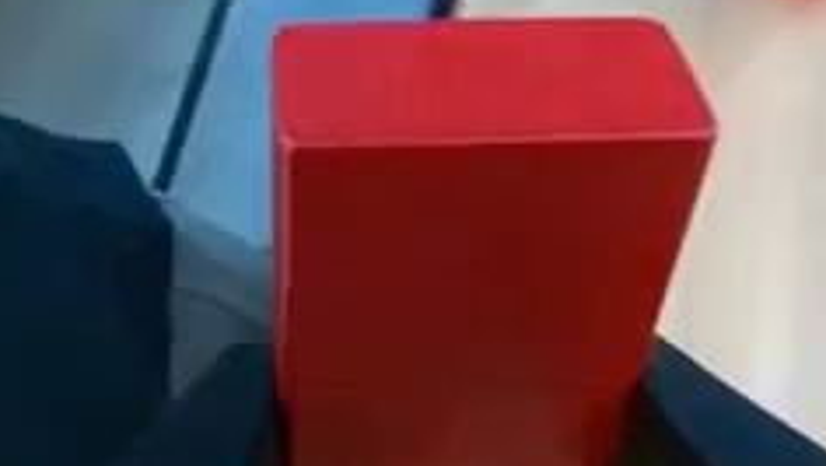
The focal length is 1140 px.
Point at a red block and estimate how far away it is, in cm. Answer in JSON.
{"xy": [491, 141], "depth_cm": 7.5}
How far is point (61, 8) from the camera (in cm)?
310.0
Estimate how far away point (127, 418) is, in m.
0.624
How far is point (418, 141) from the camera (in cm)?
7.5
